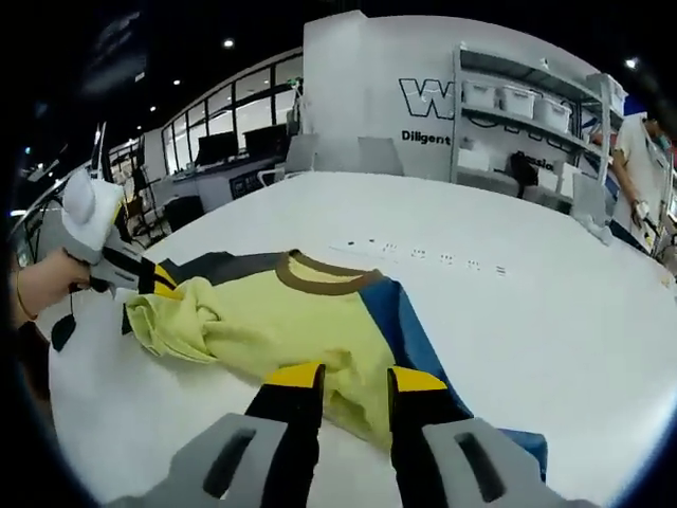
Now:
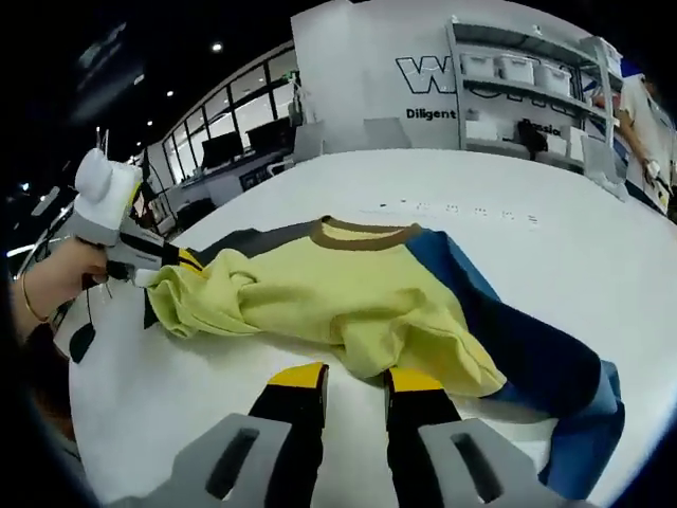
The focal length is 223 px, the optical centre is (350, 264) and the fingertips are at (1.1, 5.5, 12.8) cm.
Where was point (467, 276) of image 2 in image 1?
[408, 334]
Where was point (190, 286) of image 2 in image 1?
[162, 314]
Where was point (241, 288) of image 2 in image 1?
[205, 323]
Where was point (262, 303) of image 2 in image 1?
[224, 337]
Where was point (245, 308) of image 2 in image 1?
[209, 339]
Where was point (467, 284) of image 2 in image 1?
[406, 342]
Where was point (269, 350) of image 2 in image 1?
[230, 378]
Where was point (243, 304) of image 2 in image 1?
[207, 335]
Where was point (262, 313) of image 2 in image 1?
[222, 347]
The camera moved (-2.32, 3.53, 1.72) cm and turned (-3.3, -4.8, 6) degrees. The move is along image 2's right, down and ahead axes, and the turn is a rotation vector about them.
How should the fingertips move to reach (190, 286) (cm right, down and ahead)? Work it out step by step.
Same point in image 1: (162, 314)
Lens distortion: too large to triangulate
Depth ≈ 13.6 cm
Right of the camera ≈ -12.0 cm
Down from the camera ≈ 1.6 cm
Offset = (right, down, depth) - fingertips = (-12.0, 1.6, 13.6) - (1.1, 5.5, 12.8) = (-13.1, -3.9, 0.8) cm
Between the fingers? no
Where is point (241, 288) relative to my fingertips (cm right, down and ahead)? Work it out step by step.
Same point in image 1: (205, 323)
Lens distortion: too large to triangulate
Depth ≈ 15.7 cm
Right of the camera ≈ -8.4 cm
Down from the camera ≈ 1.8 cm
Offset = (right, down, depth) - fingertips = (-8.4, 1.8, 15.7) - (1.1, 5.5, 12.8) = (-9.5, -3.7, 2.9) cm
Between the fingers? no
